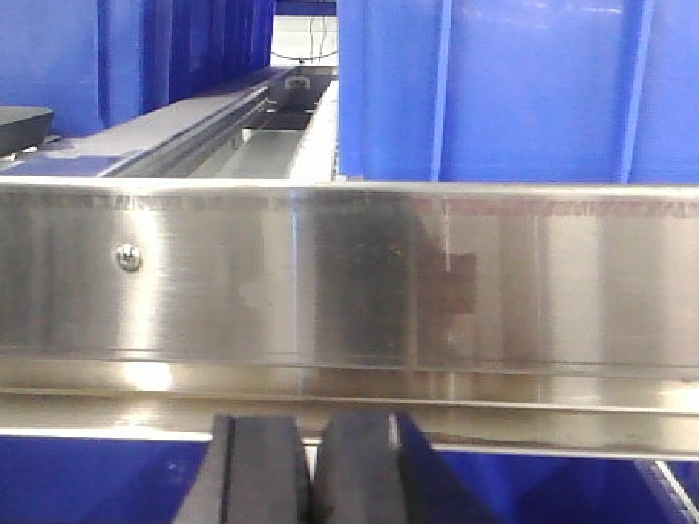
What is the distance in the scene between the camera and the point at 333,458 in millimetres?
100

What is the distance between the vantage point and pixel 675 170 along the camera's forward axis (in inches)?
11.02

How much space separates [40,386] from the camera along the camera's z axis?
0.274 m

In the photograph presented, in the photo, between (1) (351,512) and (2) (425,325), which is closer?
(1) (351,512)

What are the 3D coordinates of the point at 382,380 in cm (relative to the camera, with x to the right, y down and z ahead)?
(1.1, 4.2, 26.9)

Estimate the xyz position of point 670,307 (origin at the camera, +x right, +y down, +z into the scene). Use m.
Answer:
(0.106, 0.015, 0.262)

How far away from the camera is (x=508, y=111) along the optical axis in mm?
277

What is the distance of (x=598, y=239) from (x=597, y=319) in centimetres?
2.7

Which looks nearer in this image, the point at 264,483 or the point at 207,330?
the point at 264,483

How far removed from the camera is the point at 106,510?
89.0 centimetres

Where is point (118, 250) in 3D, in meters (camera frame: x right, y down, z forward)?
(-0.079, -0.004, 0.256)

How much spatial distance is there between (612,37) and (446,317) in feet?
0.371

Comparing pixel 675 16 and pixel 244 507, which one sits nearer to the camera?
pixel 244 507

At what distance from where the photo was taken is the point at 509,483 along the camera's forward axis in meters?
0.926

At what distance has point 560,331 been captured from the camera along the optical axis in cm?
26.4

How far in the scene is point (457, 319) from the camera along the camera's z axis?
262mm

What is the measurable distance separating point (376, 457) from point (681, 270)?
194 millimetres

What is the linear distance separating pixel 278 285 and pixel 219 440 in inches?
6.14

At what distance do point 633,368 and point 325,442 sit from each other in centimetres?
19.3

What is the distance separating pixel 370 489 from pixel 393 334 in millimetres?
169

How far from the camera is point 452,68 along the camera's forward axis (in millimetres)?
269
